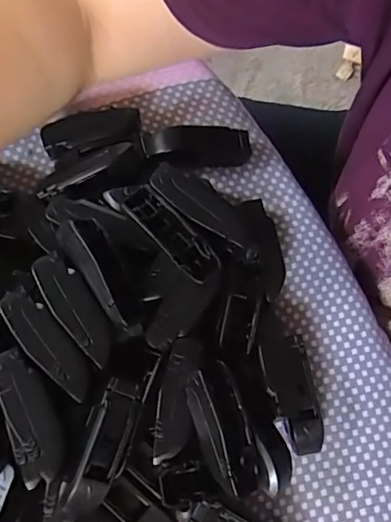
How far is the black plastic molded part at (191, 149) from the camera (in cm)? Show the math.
Edge pixels: (144, 147), (251, 147)
True size ≈ 5.9 cm
Size in the image = 251 - 144 = 107 px
Focal length ≈ 520 px
Distance from the camera = focal length × true size / size in the image = 520 × 5.9 / 107 = 28.7 cm
